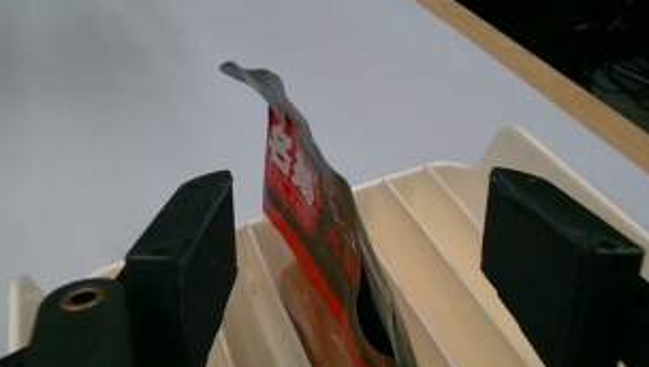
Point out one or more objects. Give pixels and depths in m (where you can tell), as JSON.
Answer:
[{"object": "packet", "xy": [308, 203]}, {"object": "tray", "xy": [511, 144], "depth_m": 0.241}]

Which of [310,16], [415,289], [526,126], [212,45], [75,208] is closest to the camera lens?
[415,289]

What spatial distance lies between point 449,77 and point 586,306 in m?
0.39

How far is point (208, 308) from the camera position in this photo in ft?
0.26

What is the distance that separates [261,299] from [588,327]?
20.6 cm

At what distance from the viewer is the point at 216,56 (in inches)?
16.99

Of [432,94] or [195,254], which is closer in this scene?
[195,254]

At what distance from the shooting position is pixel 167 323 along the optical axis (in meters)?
0.07

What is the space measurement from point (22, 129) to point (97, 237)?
0.13 metres

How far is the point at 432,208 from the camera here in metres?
0.26

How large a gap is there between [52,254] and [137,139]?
0.349 ft

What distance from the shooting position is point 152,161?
33.3 cm

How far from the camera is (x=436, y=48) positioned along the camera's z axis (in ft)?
1.53

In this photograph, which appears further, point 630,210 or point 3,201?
point 630,210

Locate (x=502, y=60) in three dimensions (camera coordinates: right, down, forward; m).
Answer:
(0.189, -0.131, 0.489)

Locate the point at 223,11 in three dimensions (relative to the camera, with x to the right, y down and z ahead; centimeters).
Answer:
(-10.8, -18.4, 48.9)

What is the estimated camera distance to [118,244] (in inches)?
11.14

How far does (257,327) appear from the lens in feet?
0.81
